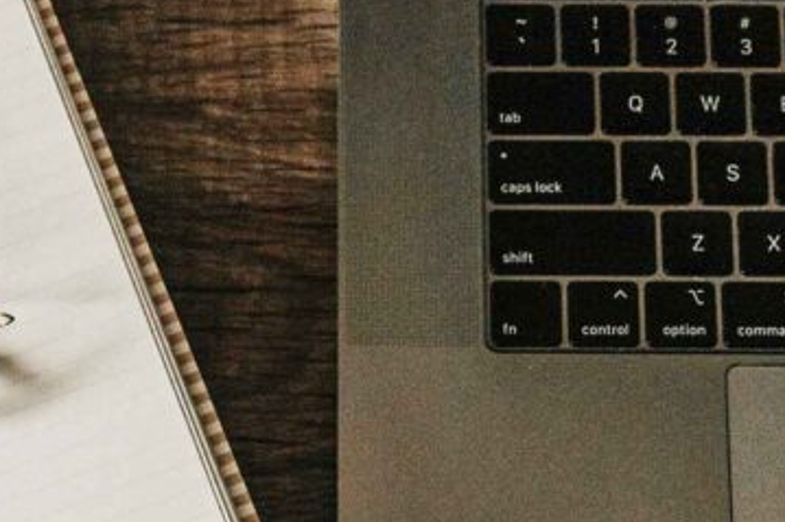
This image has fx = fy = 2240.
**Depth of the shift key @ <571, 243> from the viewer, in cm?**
56.2 cm

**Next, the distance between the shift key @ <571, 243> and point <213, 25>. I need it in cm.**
11.4 cm

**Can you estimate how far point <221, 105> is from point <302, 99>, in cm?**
2.2 cm

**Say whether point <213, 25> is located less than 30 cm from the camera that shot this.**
nope

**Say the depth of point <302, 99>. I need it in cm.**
59.6 cm

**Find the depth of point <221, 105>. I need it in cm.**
59.5 cm

